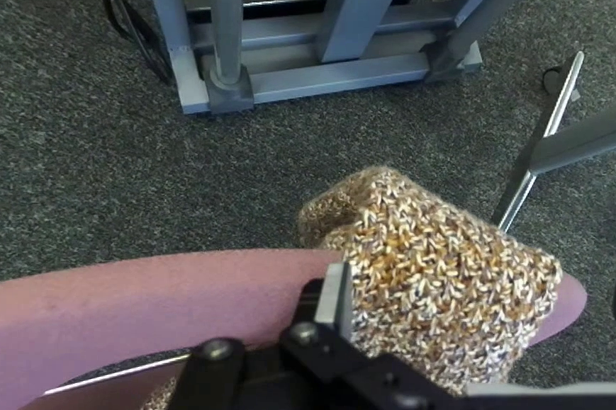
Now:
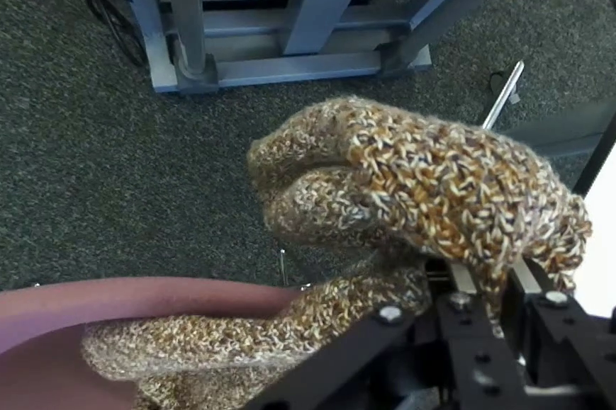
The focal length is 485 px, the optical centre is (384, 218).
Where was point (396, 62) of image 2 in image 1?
[447, 60]
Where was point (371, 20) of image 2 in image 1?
[414, 19]
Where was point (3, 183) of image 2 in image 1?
[17, 229]
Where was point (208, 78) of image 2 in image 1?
[242, 91]
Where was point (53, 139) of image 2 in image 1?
[72, 175]
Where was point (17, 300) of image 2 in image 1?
[3, 297]
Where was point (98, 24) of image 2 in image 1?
[119, 47]
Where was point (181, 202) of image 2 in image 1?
[218, 237]
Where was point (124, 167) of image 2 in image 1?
[152, 201]
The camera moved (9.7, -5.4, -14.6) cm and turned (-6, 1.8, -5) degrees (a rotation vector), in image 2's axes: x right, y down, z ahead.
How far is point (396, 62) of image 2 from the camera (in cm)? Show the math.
In image 1: (447, 60)
Lens distortion: small
Without the rotation = (447, 60) rotated by (6, -1.8, 5) degrees = (450, 8)
Shift in x = 450 - 396 = 54 px
Pixels from centre = 450 - 384 = 66 px
Depth = (focal length * move right - pixels from centre * move ahead) / shift = (485 * 9.7 - 66 * (-14.6)) / 54 = (4704.5 - (-963.6)) / 54 = 5668.1 / 54 = 105.0 cm
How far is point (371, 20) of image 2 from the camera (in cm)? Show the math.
In image 1: (414, 19)
Lens distortion: small
Without the rotation = (414, 19) rotated by (6, -1.8, 5) degrees = (420, -40)
Shift in y = -40 - 20 = -60 px
Pixels from centre = -40 - 218 = -258 px
Depth = (focal length * move down - pixels from centre * move ahead) / shift = (485 * (-5.4) - (-258) * (-14.6)) / (-60) = (-2619 - 3766.8) / (-60) = -6385.8 / (-60) = 106.4 cm
